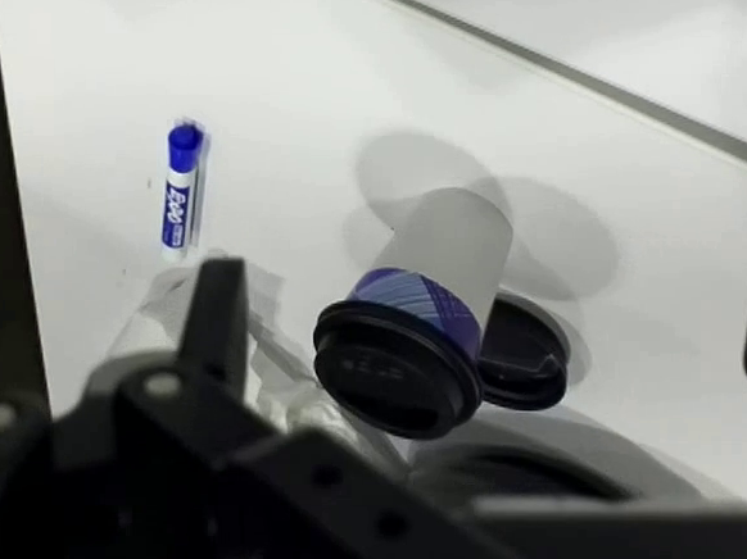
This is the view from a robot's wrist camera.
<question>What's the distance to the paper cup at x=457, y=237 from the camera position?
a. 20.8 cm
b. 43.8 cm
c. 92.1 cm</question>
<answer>b</answer>
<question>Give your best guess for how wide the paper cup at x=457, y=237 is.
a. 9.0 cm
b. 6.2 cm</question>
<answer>b</answer>
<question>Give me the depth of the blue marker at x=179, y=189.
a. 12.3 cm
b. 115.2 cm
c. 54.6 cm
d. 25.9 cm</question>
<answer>c</answer>
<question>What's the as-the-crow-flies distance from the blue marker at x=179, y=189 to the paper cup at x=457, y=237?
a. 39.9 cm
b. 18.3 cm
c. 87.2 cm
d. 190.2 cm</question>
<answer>b</answer>
